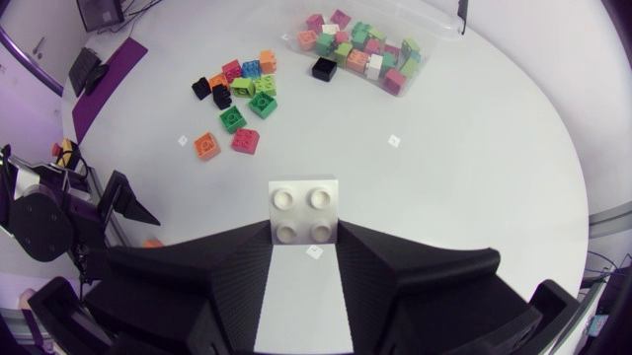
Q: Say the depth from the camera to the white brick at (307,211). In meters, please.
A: In this image, the depth of the white brick at (307,211) is roughly 0.096 m.
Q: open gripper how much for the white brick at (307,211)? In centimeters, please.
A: The white brick at (307,211) is roughly 3.0 cm across.
